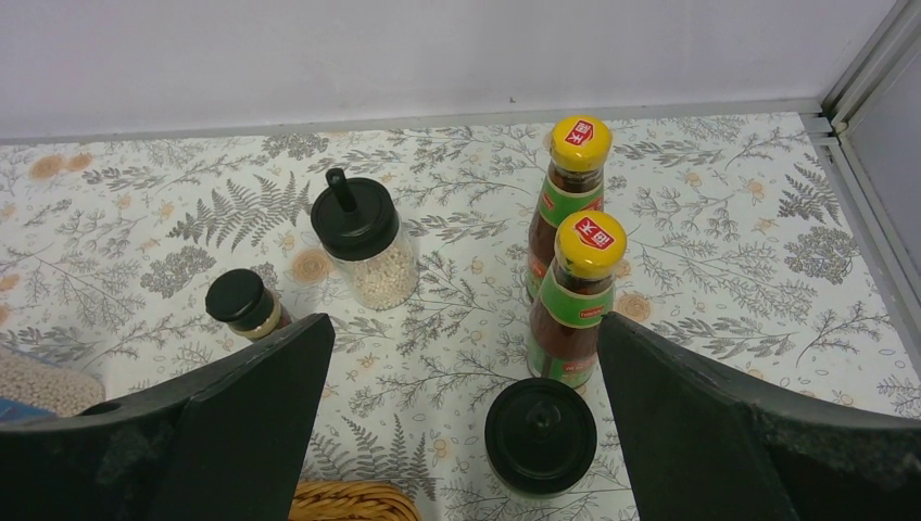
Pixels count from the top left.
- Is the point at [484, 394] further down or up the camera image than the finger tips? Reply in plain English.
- In the camera image, the point at [484, 394] appears further down.
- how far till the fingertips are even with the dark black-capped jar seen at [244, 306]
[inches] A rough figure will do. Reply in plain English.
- The approach-axis offset between the TCP and the dark black-capped jar seen at [244, 306] is 4 in.
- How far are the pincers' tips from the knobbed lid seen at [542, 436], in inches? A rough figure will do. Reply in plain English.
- The separation between the fingertips and the knobbed lid seen at [542, 436] measures 5 in.
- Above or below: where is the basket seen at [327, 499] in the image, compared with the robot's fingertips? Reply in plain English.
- The basket seen at [327, 499] appears below the robot's fingertips in the image.
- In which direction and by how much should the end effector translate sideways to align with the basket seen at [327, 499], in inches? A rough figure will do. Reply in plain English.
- For the fingers to line up with the basket seen at [327, 499], the hand should shift 3 in left.
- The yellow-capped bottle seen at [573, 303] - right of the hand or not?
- yes
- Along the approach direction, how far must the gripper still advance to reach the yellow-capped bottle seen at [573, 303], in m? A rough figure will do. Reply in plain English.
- The axial distance from the jaws to the yellow-capped bottle seen at [573, 303] is 0.06 m.
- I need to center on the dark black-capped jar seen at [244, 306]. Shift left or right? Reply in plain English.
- To center on the dark black-capped jar seen at [244, 306], the arm must translate left.
